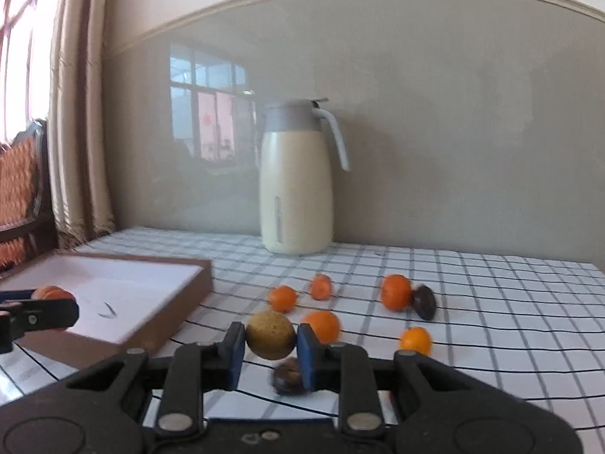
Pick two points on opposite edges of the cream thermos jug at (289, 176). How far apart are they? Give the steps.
True span ≈ 12.7 cm
Edges: (260, 175), (331, 178)
Span in pixels = √((331 - 260)² + (178 - 175)²) = 71 px
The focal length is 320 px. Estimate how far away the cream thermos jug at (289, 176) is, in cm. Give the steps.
Depth = focal length · true span / span in pixels = 320 · 12.7 / 71 = 57.2 cm
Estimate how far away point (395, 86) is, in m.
0.521
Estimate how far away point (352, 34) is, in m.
0.517
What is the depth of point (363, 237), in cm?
63.8
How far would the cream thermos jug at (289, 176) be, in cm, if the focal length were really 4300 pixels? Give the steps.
Depth = focal length · true span / span in pixels = 4300 · 12.7 / 71 = 769.2 cm
